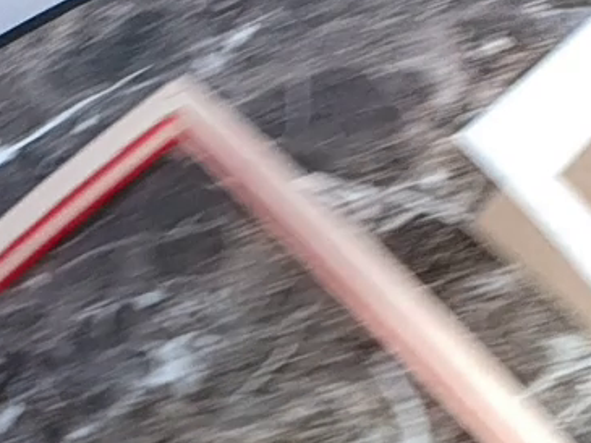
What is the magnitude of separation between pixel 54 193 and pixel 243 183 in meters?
0.10

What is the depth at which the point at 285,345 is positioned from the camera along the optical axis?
25.1 cm

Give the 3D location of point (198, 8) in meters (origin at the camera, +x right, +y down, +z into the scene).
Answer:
(-0.059, -0.134, 0.329)

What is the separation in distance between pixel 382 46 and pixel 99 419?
25.5 centimetres

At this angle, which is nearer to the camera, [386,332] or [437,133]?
[386,332]

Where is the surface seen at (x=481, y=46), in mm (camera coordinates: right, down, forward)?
(116, -107, 318)

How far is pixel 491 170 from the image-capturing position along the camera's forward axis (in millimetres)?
284

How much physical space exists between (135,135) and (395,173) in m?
0.14

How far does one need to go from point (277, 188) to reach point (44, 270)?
4.99 inches

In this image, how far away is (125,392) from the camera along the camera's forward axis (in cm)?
24.1

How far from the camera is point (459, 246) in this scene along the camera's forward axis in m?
0.27

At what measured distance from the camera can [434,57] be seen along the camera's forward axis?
314 millimetres

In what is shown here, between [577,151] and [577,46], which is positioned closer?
[577,151]

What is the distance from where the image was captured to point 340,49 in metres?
0.32

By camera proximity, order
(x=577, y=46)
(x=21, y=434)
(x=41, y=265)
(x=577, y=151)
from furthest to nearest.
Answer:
(x=577, y=46), (x=577, y=151), (x=41, y=265), (x=21, y=434)

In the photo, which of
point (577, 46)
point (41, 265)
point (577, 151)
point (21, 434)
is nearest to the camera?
point (21, 434)

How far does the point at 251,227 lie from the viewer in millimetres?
273

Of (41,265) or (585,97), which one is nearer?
(41,265)

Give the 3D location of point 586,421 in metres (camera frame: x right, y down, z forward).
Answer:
(0.144, 0.095, 0.235)

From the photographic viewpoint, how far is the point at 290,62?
1.022ft

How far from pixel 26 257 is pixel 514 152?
0.26 metres

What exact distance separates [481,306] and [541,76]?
0.487 feet

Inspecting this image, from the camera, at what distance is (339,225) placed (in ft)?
0.89
